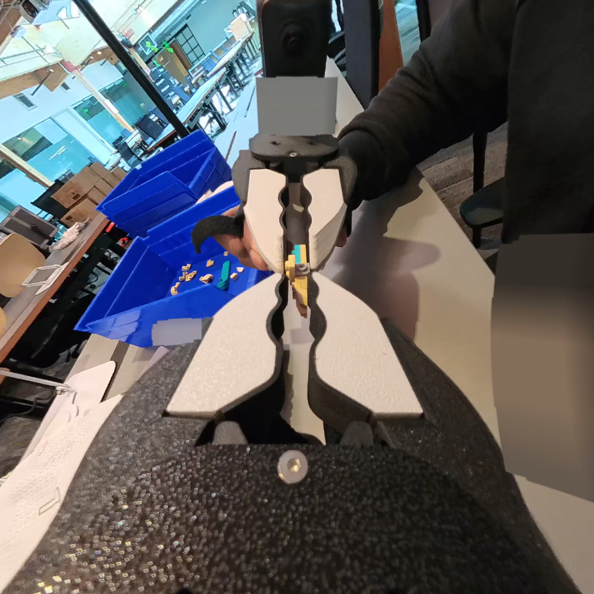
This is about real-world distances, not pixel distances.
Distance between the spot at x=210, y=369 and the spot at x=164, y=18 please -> ~706.0 centimeters
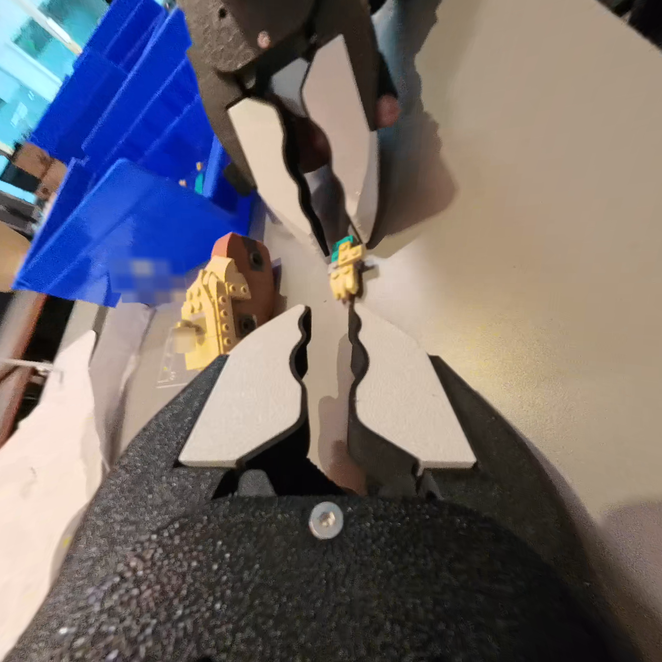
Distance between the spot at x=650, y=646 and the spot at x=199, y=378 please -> ~14.6 centimeters
